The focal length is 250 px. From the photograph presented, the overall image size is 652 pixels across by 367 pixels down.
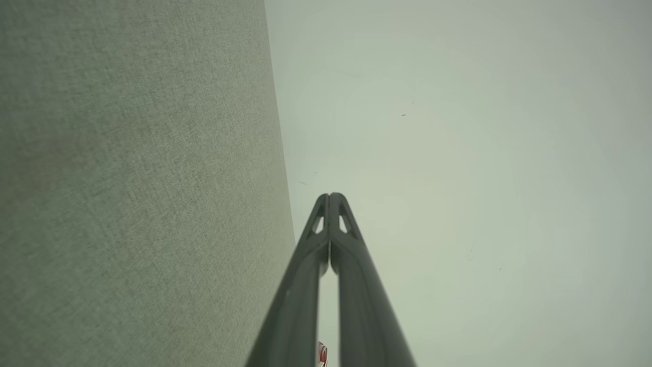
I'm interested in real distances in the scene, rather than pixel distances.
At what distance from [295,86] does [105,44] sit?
418 mm

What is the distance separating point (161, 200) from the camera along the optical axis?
17.9cm

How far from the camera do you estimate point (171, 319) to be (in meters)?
0.189

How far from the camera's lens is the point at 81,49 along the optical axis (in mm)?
121

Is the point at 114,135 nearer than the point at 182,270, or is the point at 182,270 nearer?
the point at 114,135

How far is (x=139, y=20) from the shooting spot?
0.512 ft

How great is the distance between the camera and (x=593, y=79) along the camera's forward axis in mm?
421

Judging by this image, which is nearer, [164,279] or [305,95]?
[164,279]

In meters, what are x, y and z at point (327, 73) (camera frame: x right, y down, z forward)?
(0.002, -0.247, 0.496)

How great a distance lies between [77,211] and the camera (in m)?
0.122

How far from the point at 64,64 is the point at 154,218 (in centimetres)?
10.1

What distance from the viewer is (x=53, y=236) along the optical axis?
4.41 inches

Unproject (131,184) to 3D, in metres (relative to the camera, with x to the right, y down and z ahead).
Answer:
(-0.125, -0.007, 0.154)

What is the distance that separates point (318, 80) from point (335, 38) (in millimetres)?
84

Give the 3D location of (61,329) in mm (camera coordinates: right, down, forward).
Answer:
(-134, 68, 115)

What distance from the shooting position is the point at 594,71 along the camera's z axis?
416 millimetres

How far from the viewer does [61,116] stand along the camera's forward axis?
0.114m

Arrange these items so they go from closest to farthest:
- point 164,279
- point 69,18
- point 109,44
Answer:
point 69,18
point 109,44
point 164,279

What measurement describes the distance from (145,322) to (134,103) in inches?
5.84

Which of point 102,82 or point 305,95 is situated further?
point 305,95

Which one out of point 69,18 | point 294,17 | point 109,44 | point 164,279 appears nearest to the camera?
point 69,18

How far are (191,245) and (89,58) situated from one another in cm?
14.8

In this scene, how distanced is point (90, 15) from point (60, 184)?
0.309 feet
